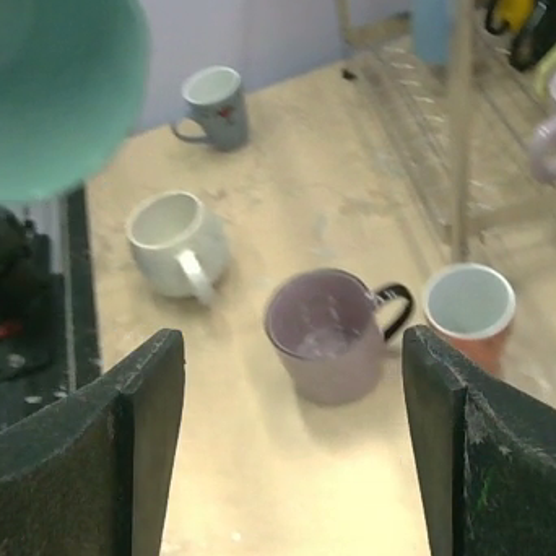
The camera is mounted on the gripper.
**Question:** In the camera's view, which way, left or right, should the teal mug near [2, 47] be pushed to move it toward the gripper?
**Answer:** right

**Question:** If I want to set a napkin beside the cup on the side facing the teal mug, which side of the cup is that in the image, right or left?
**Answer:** left

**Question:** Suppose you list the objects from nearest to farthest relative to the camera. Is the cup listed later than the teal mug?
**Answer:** yes

